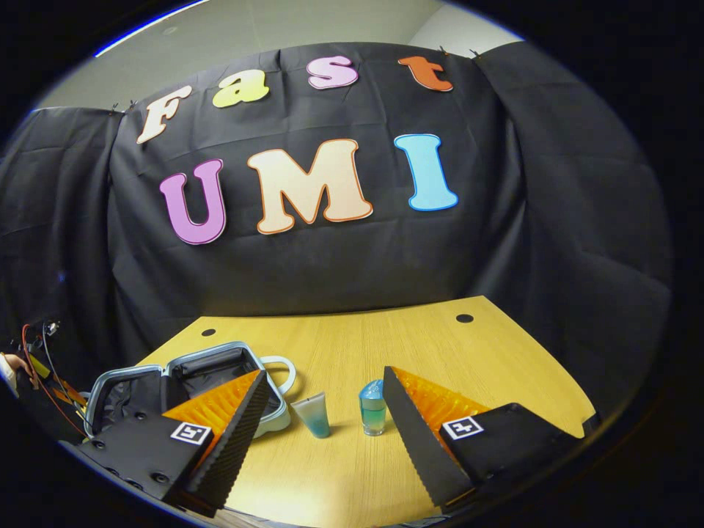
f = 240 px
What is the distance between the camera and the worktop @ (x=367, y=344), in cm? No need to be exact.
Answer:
The camera is 59cm from the worktop @ (x=367, y=344).
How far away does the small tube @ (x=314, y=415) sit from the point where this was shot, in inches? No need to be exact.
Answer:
Maybe 11in.
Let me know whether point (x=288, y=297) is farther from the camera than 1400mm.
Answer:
No.
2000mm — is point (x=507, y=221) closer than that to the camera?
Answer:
Yes.
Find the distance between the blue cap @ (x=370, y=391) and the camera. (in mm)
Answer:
Its depth is about 279mm.
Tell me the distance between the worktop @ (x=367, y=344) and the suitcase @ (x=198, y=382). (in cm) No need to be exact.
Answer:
They're about 45cm apart.
